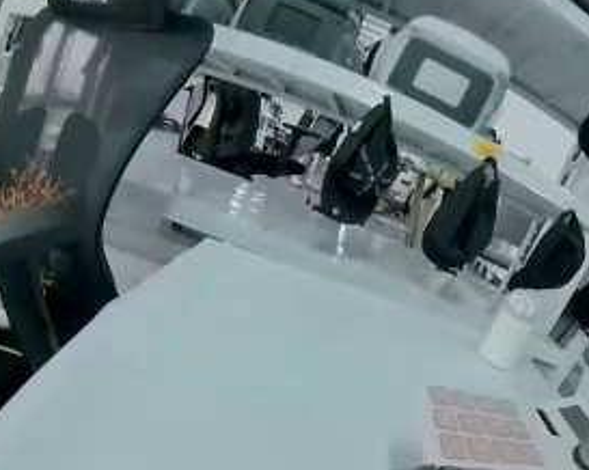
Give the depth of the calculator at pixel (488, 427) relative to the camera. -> 5.7 inches
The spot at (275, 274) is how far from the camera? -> 21.5 inches
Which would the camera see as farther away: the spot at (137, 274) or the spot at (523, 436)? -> The spot at (137, 274)
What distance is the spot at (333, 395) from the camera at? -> 11.3 inches
